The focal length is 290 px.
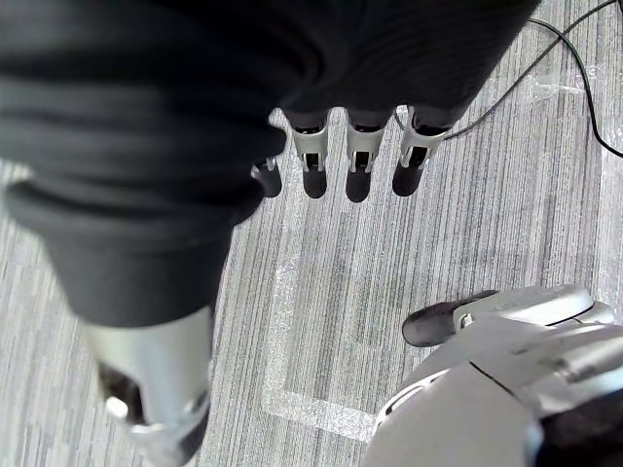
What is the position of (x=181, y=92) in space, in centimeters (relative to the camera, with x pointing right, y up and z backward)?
(-1.9, 2.4, -4.6)

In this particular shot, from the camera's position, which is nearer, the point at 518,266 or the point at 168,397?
the point at 168,397

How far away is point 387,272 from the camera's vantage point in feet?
1.822

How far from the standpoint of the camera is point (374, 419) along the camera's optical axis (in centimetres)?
54.0

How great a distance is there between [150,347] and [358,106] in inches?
3.20

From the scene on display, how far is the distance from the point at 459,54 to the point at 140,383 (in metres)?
0.104

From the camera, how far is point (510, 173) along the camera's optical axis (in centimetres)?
51.6

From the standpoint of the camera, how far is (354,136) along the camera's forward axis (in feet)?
0.471

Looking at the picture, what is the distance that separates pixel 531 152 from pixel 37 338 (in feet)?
4.380

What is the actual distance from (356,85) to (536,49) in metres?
0.682

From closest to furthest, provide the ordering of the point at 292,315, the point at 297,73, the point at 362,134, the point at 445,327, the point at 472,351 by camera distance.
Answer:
1. the point at 297,73
2. the point at 362,134
3. the point at 472,351
4. the point at 445,327
5. the point at 292,315

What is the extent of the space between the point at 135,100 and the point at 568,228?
640 mm

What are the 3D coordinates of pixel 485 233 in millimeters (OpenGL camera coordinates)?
(319, 19, -516)

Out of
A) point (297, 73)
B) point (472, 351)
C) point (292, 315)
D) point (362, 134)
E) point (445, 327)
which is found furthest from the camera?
point (292, 315)

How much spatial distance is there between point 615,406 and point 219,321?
25.63 inches

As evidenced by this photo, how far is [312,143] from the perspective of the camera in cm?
14.7

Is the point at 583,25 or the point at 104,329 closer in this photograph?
the point at 104,329

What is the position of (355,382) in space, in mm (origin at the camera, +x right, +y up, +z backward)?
(99, -262, -557)

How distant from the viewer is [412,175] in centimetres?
16.1

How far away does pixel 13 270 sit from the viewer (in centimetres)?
96.4

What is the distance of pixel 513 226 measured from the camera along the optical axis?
19.94 inches

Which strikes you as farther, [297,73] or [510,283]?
[510,283]

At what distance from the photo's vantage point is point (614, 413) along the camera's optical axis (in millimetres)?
93
